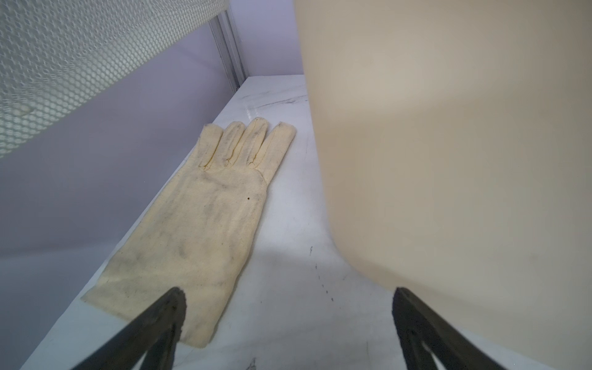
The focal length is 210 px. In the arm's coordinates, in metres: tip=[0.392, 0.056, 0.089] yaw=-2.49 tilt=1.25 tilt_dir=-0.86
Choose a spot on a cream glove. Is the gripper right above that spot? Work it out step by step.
Cream glove: pixel (205, 218)
Spot straight below the gripper: (305, 337)
Gap right in the picture ≈ -0.091 m
Gap up in the picture ≈ 0.093 m
Picture right, in the arm's axes = (cos(yaw), sin(yaw)) = (cos(-2.49), sin(-2.49)) = (-0.795, -0.606)
Picture up, in the arm's axes = (-sin(yaw), cos(yaw)) = (0.606, -0.795)
Move = gap right · picture right + gap up · picture up = -0.091 · (-0.795, -0.606) + 0.093 · (0.606, -0.795) = (0.129, -0.019) m
New position = tip + move = (0.392, 0.056) + (0.129, -0.019) = (0.521, 0.037) m
Distance to move = √(0.129² + (-0.019)²) = 0.130 m
Lined up (within 0.02 m)? 0.130 ≥ 0.02, so no
